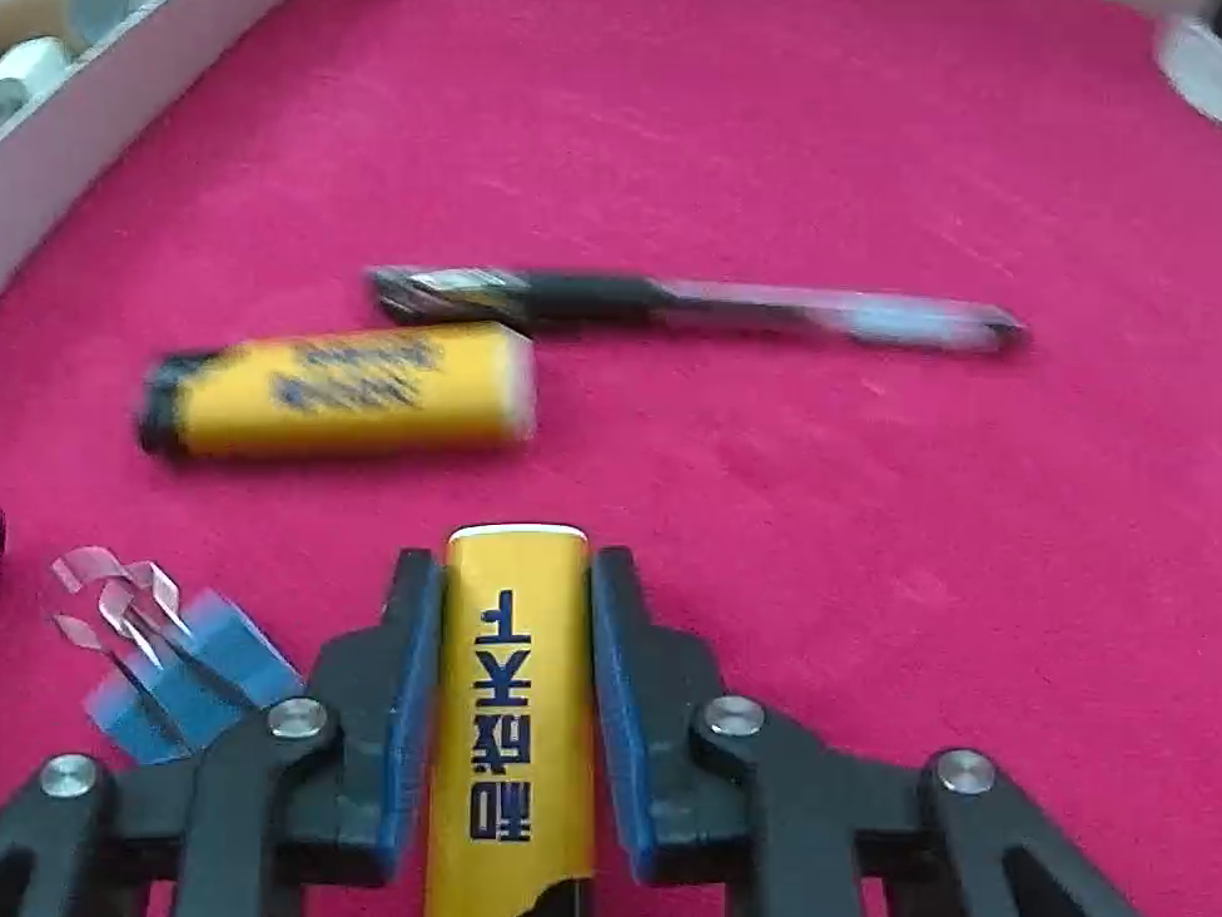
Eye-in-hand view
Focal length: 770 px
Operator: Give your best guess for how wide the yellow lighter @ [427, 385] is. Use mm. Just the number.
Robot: 24
